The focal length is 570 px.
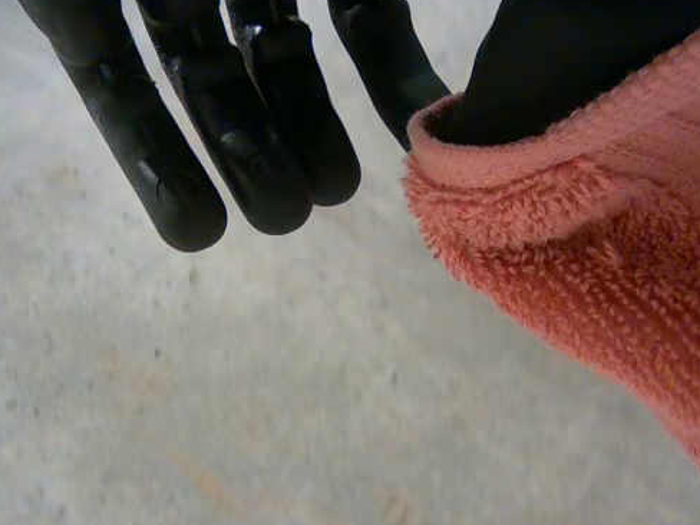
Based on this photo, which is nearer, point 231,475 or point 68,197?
point 231,475

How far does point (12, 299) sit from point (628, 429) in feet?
2.509

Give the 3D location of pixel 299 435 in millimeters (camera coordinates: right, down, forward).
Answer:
(-57, 194, 640)

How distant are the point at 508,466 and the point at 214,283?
40.5cm

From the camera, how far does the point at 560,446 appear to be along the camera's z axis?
2.024ft

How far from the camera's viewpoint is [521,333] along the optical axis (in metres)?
0.665

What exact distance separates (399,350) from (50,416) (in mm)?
422

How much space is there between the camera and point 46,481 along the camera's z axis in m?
0.641

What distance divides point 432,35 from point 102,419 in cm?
69.3

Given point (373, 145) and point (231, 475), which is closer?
point (231, 475)

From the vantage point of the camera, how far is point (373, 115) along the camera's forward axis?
78.6cm

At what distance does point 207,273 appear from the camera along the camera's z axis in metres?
0.720

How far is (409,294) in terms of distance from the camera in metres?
0.691

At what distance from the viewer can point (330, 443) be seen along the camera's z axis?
2.081 feet

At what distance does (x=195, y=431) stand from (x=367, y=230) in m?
0.318

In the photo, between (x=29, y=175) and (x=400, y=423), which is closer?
(x=400, y=423)

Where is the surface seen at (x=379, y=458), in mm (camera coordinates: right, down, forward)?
(32, 214, 625)

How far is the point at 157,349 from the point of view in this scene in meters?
0.687

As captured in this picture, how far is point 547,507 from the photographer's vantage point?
59.7 centimetres

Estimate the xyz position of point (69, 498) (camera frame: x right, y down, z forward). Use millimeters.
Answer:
(-315, 265, 633)

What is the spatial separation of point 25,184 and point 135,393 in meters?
0.364
